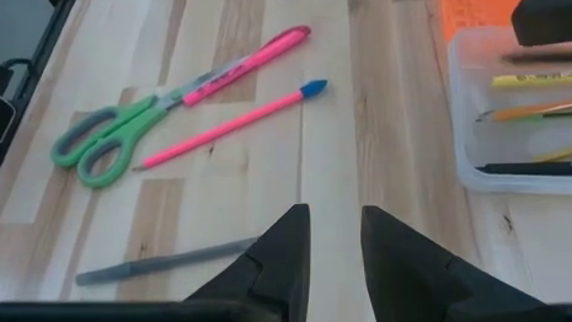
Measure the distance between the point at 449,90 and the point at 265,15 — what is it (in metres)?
0.200

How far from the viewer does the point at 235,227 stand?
305 millimetres

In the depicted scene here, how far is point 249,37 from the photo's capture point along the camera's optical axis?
1.314 feet

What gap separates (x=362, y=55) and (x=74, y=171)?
275mm

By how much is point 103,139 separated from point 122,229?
85 mm

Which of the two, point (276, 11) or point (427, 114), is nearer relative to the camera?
point (427, 114)

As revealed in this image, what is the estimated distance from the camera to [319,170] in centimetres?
31.7

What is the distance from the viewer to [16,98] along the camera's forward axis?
395 mm

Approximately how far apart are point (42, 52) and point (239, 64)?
228 millimetres

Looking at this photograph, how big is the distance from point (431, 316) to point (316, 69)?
322 millimetres

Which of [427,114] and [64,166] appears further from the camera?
[64,166]

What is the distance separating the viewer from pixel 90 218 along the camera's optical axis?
329 mm

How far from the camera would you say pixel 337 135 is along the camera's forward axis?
1.080 ft

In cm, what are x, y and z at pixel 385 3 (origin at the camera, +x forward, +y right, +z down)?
(39.4, 10.0, -15.8)

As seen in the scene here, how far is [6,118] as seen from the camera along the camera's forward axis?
1.234ft

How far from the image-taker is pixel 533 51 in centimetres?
32.7

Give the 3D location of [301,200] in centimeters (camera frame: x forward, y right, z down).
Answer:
(30.7, 1.2, 3.0)

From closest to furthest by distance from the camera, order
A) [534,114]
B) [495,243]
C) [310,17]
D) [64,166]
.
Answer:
[495,243] < [534,114] < [64,166] < [310,17]

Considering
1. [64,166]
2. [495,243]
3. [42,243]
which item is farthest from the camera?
[64,166]

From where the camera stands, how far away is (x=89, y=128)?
372mm

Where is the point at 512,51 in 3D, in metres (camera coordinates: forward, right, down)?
(0.323, 0.187, -0.091)

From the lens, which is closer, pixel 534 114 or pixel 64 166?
pixel 534 114

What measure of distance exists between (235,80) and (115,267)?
188 millimetres
